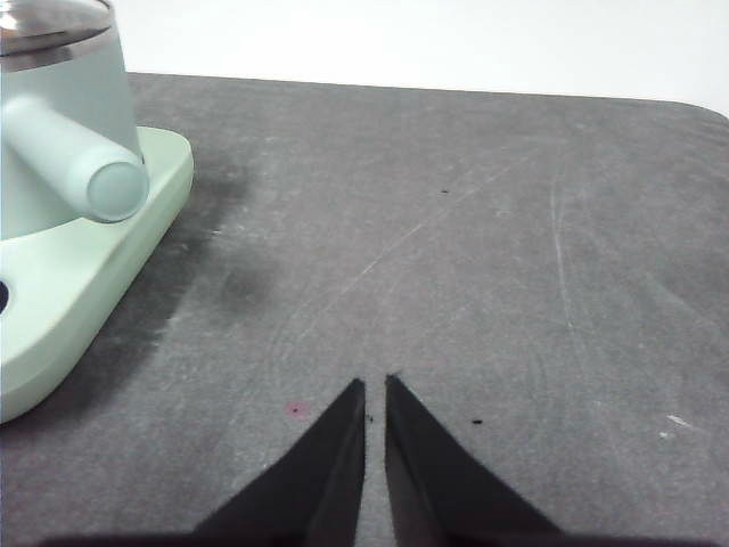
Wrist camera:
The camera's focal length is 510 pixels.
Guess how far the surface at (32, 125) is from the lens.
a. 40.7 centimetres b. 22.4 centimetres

b.

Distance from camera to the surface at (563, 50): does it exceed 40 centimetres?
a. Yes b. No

a.

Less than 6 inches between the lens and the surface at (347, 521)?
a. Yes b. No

a.

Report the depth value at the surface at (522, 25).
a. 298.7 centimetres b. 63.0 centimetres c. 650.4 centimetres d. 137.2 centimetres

b.

